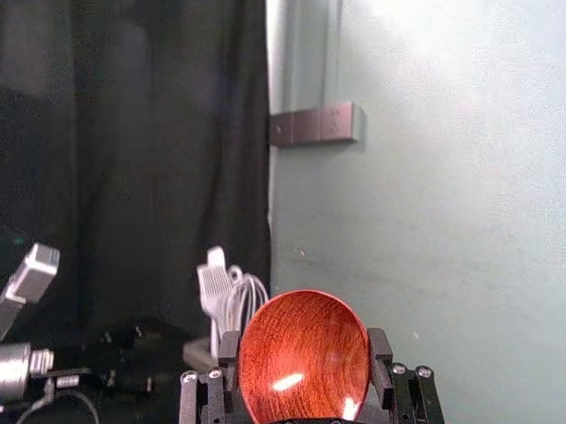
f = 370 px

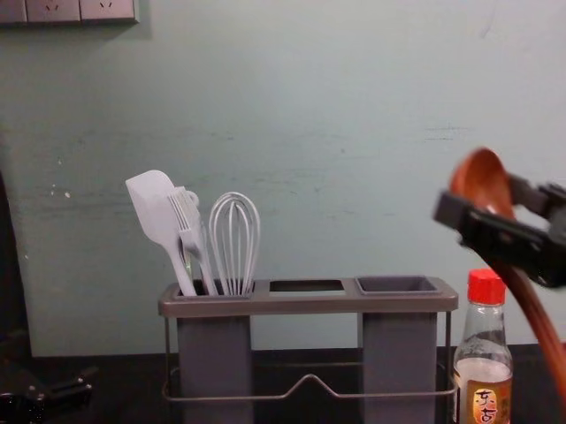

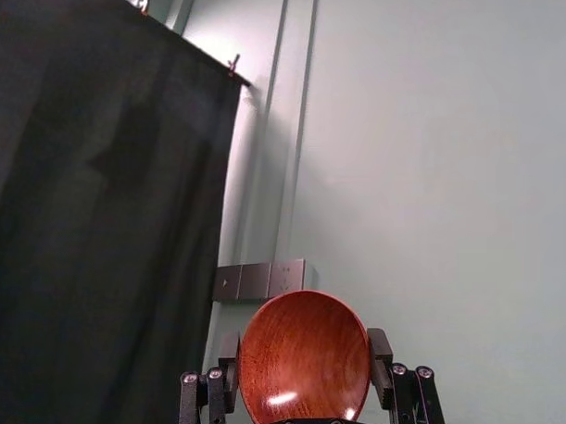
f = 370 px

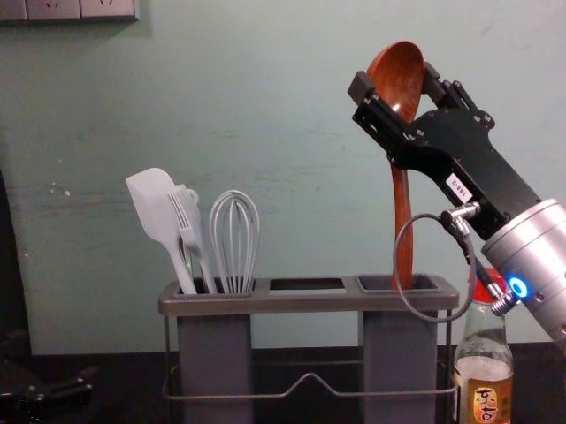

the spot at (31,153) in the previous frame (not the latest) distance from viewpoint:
730 mm
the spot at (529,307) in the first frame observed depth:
647 mm
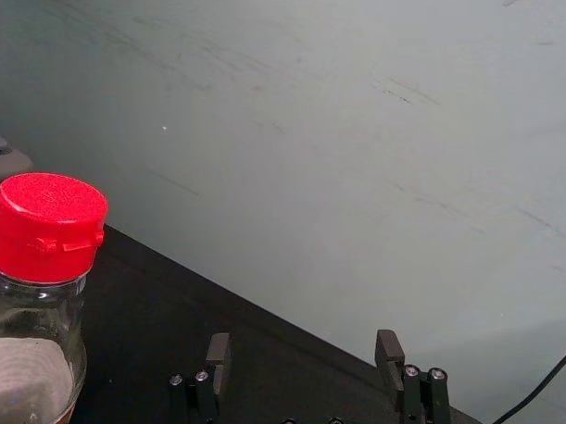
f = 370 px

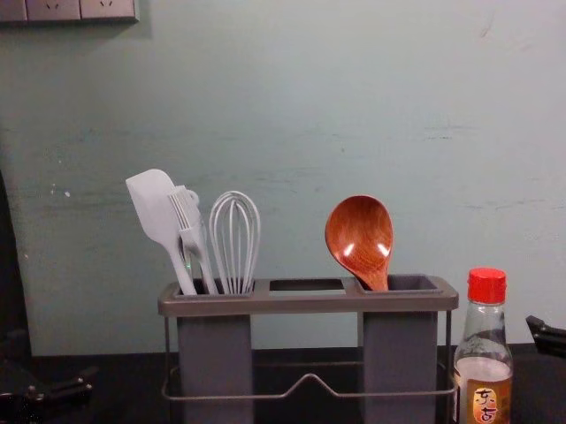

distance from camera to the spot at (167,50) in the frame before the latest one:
611 mm
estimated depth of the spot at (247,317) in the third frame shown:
852 mm
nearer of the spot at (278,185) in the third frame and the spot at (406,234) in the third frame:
The spot at (406,234) in the third frame
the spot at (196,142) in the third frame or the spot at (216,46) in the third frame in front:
The spot at (196,142) in the third frame
